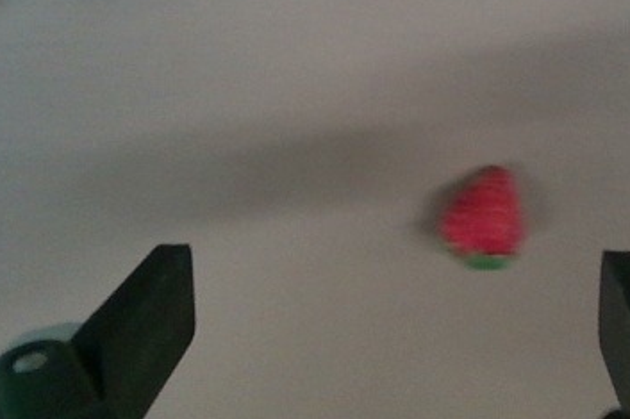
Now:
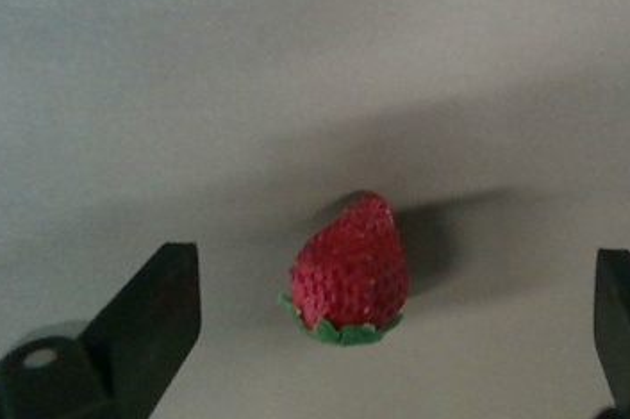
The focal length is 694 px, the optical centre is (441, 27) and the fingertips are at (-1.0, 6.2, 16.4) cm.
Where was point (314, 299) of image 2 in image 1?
[463, 237]
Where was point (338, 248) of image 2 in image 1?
[481, 204]
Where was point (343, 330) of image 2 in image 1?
[481, 258]
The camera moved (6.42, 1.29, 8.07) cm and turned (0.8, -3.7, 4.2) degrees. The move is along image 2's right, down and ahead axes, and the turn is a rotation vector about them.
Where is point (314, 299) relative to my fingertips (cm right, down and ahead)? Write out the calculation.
In image 1: (463, 237)
Lens distortion: small
Corrected for the turn = (463, 237) rotated by (-0.8, 3.7, -4.2) degrees = (524, 245)
Shift in x = 524 - 314 = 210 px
Pixels from centre = 524 - 441 = 83 px
Depth = (focal length * move right - pixels from centre * move ahead) / shift = (694 * 6.42 - 83 * 8.07) / 210 = (4455.48 - 669.81) / 210 = 3785.67 / 210 = 18.0 cm
Right of the camera = (x - centre x) * depth / focal length = (314 - 441) * 18.0 / 694 = -3.3 cm
Down from the camera = (y - centre y) * depth / focal length = (299 - 27) * 18.0 / 694 = 7.1 cm
From the fingertips = (right, down, depth) - fingertips = (-3.3, 7.1, 18.0) - (-1.0, 6.2, 16.4) = (-2.3, 0.9, 1.6) cm
Between the fingers? maybe
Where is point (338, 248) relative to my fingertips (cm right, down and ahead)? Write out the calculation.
In image 1: (481, 204)
Lens distortion: small
Corrected for the turn = (481, 204) rotated by (-0.8, 3.7, -4.2) degrees = (540, 210)
Shift in x = 540 - 338 = 202 px
Pixels from centre = 540 - 441 = 99 px
Depth = (focal length * move right - pixels from centre * move ahead) / shift = (694 * 6.42 - 99 * 8.07) / 202 = (4455.48 - 798.93) / 202 = 3656.55 / 202 = 18.1 cm
Right of the camera = (x - centre x) * depth / focal length = (338 - 441) * 18.1 / 694 = -2.7 cm
Down from the camera = (y - centre y) * depth / focal length = (248 - 27) * 18.1 / 694 = 5.8 cm
From the fingertips = (right, down, depth) - fingertips = (-2.7, 5.8, 18.1) - (-1.0, 6.2, 16.4) = (-1.7, -0.4, 1.7) cm
Between the fingers? no
